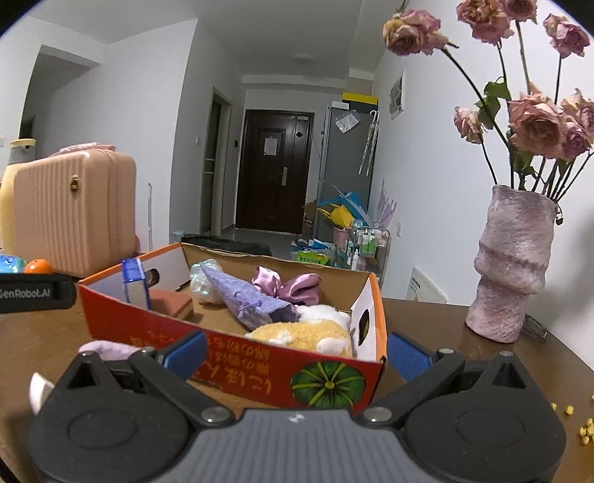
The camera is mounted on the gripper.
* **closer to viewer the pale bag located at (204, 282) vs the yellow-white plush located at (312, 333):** The yellow-white plush.
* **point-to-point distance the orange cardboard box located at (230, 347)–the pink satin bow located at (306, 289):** 18 cm.
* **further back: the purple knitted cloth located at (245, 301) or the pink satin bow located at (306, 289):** The pink satin bow.
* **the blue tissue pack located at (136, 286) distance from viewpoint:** 24 cm.
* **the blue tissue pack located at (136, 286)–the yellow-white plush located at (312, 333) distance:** 18 cm.
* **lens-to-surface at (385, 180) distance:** 218 cm.
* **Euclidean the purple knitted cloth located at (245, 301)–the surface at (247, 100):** 493 cm.
